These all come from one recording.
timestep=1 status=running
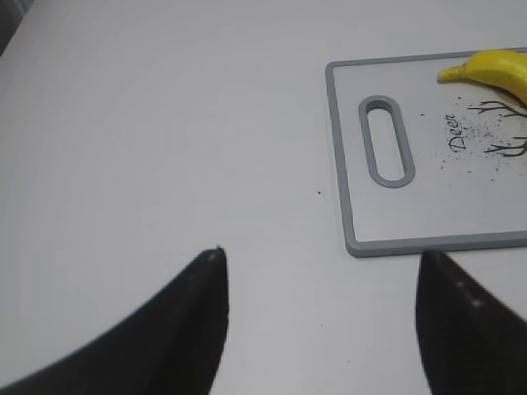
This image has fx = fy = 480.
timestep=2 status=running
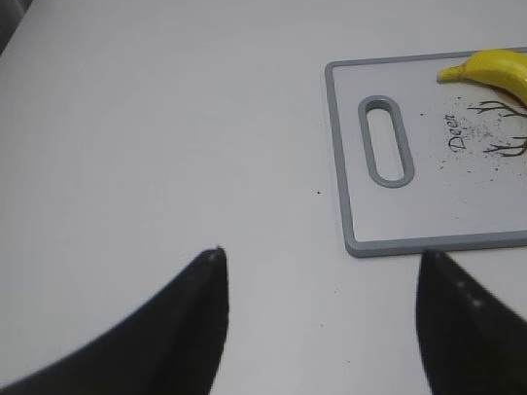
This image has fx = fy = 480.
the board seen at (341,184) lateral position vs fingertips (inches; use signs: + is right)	0.8
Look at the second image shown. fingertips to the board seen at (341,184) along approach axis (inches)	10.8
